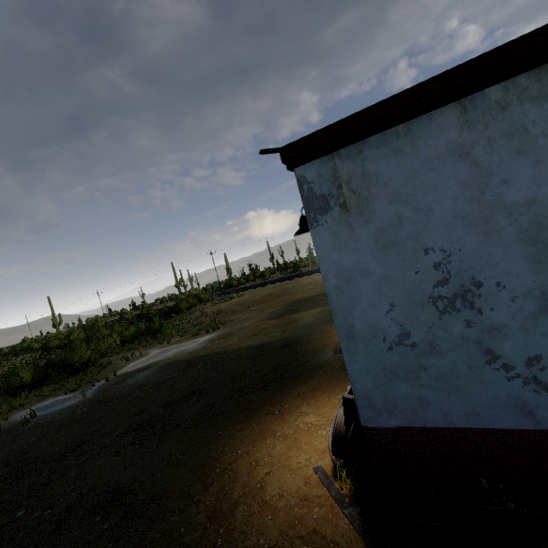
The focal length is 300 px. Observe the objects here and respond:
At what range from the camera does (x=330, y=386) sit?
6927 mm

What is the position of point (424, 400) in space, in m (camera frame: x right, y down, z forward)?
(1.64, 1.37, 3.24)

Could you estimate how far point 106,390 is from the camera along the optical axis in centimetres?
1353

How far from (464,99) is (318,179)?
4.96 ft

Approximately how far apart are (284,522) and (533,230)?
13.6 ft

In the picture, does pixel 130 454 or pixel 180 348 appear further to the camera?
pixel 180 348

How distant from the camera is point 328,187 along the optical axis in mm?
3320

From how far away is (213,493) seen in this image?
462cm

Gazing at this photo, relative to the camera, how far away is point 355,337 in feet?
11.4

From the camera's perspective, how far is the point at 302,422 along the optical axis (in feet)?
18.7

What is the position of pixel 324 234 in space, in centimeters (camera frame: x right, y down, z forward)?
(58, -46, 344)

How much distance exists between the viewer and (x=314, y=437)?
5158 mm

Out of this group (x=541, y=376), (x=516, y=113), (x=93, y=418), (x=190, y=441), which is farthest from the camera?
(x=93, y=418)

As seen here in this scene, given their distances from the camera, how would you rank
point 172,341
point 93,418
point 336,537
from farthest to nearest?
point 172,341
point 93,418
point 336,537

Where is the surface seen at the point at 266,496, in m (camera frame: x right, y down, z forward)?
(-0.09, 3.03, 4.17)

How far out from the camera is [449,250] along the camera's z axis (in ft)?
9.45

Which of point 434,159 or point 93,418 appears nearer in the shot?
point 434,159

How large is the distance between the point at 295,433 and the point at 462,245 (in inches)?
172

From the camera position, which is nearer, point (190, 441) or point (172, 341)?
point (190, 441)

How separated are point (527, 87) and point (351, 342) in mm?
2868

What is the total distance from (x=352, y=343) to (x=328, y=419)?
2.76 m

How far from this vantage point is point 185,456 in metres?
5.97

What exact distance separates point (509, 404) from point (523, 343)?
63cm
